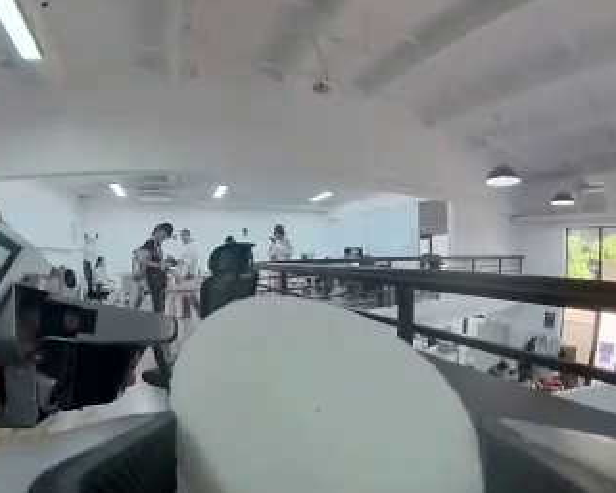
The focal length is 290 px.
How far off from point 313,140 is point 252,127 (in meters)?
0.951

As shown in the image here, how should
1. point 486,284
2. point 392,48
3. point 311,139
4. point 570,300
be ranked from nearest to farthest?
point 570,300 < point 486,284 < point 392,48 < point 311,139

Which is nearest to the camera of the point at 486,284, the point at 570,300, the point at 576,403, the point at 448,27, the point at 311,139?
the point at 576,403

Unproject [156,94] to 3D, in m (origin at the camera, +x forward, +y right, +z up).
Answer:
(3.327, -1.928, 1.964)

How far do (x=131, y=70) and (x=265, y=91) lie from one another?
1.815 meters

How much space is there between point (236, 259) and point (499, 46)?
13.995 ft

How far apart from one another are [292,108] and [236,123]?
2.902 ft

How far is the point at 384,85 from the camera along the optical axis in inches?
161.67

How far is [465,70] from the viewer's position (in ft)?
11.997

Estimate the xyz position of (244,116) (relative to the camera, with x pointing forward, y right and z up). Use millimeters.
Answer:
(3855, -876, 1811)

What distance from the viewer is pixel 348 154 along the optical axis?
456.5cm

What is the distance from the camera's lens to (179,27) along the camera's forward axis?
8.451 ft

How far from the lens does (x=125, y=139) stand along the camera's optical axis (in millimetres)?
3197

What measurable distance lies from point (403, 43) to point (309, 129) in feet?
5.865

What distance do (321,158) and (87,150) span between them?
3.170 meters

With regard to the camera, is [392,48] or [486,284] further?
[392,48]

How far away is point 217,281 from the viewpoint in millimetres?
1343

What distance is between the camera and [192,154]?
3580 mm

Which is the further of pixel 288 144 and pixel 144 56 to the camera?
pixel 288 144

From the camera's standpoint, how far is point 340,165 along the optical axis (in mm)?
4527

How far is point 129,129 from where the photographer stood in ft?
10.542

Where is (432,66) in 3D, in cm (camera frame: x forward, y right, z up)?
(371.8, 176.7, 267.5)

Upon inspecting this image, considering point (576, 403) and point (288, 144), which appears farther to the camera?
point (288, 144)
